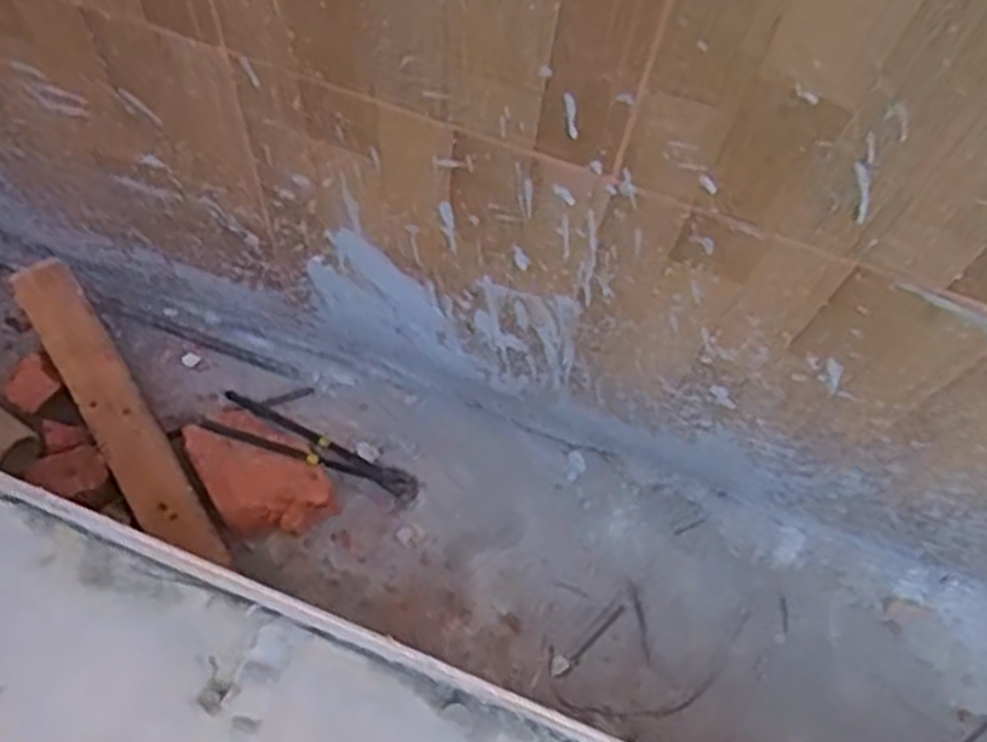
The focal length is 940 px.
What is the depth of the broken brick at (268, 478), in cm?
94.7
